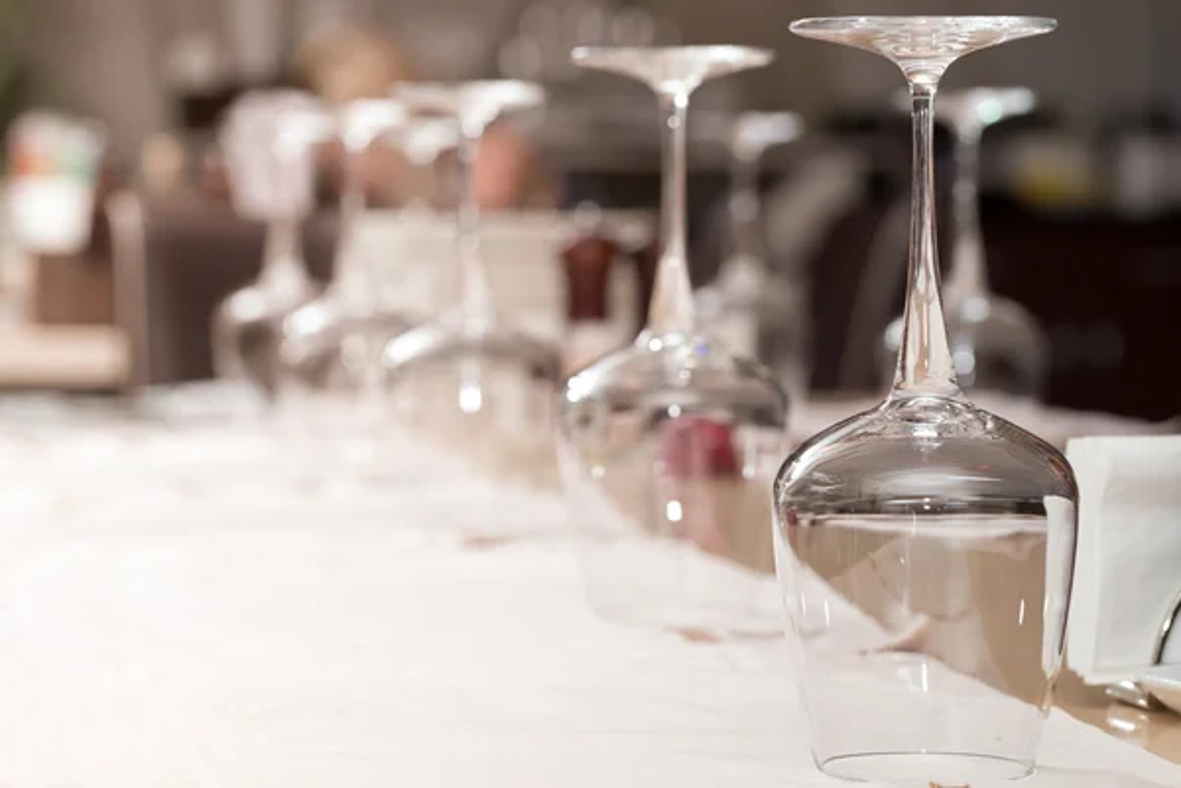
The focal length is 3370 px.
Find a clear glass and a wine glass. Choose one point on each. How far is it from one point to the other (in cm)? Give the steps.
Clear glass: pixel (678, 424), depth ≈ 125.4 cm
Wine glass: pixel (928, 525), depth ≈ 96.7 cm
Offset in the image plane ≈ 6.9 cm
Depth offset = 125.4 − 96.7 = 28.7 cm
Total distance = √(offset in the image plane² + depth offset²) = √(6.9² + 28.7²) = 29.5 cm
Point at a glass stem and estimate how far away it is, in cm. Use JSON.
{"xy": [924, 276], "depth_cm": 96.5}
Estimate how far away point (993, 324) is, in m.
1.73
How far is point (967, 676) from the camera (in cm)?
98.2
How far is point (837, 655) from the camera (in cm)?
98.3
